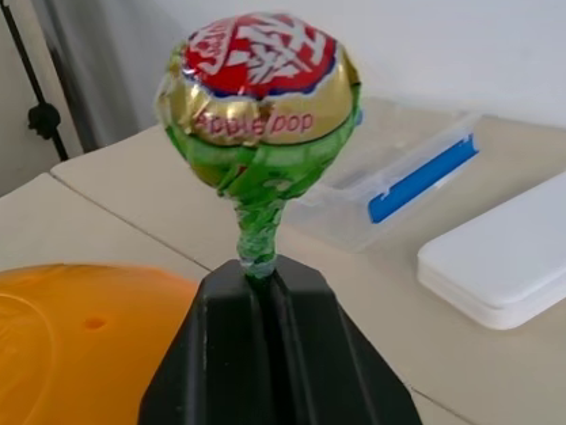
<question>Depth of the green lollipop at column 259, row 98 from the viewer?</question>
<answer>71 mm</answer>
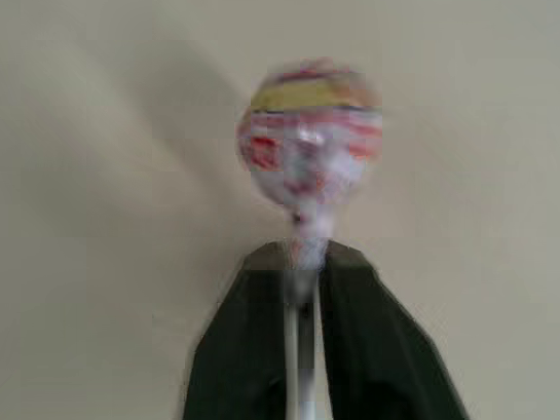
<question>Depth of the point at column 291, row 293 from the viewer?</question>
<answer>83 mm</answer>
